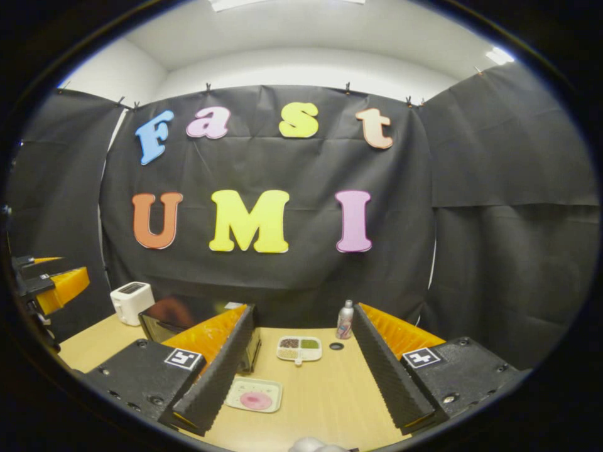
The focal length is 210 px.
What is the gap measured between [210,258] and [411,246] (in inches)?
36.32

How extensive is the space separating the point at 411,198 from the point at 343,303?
64.3cm

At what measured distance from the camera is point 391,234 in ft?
2.79

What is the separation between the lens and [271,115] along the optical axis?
89.6 centimetres

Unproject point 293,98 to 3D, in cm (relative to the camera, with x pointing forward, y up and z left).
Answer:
(90.5, 80.4, 4.4)

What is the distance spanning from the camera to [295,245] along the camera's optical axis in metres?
0.84

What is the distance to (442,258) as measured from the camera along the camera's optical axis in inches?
29.80

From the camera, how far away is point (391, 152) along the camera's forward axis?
34.64 inches

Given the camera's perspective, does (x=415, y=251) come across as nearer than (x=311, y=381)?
No

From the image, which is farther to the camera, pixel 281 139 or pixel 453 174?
pixel 281 139

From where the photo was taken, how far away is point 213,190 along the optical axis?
856 mm

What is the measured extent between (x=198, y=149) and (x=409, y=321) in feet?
4.91

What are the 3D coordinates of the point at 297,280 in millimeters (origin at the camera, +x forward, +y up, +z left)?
(825, -265, 17)

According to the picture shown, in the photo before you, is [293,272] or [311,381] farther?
[293,272]

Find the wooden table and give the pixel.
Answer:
(322, 395)

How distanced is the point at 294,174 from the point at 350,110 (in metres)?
0.55

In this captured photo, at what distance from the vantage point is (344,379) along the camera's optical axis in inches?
16.32

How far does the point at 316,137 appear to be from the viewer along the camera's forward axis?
35.51 inches
